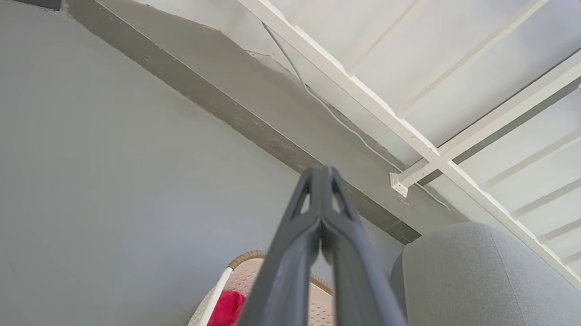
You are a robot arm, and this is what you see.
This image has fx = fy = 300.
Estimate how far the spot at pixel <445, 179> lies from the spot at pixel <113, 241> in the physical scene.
~1114 millimeters
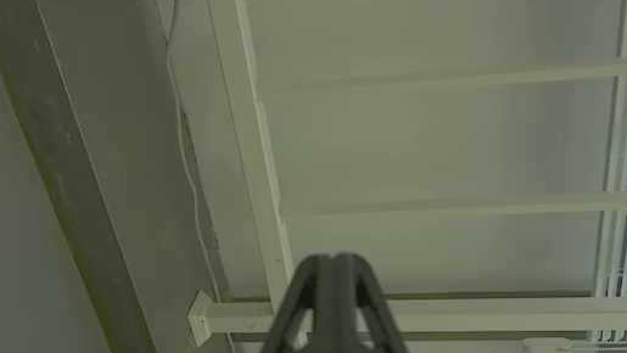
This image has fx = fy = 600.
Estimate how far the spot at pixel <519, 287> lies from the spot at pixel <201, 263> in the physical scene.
~559 millimeters
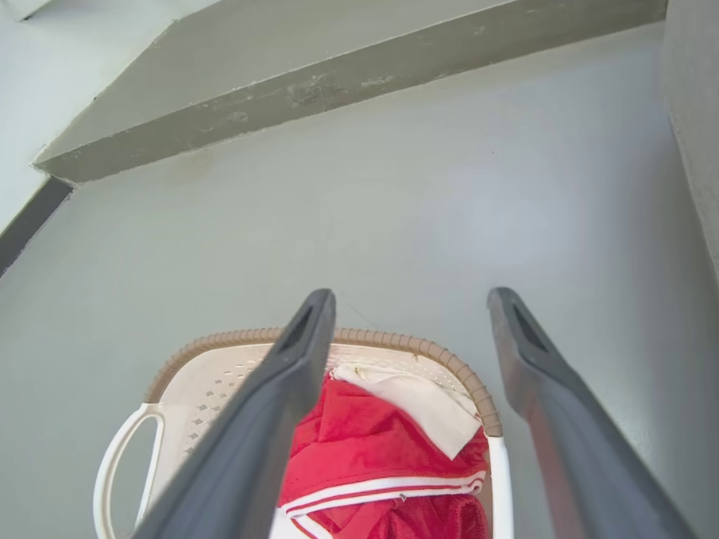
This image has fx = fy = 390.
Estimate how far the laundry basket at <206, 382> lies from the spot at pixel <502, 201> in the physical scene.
~354 millimeters
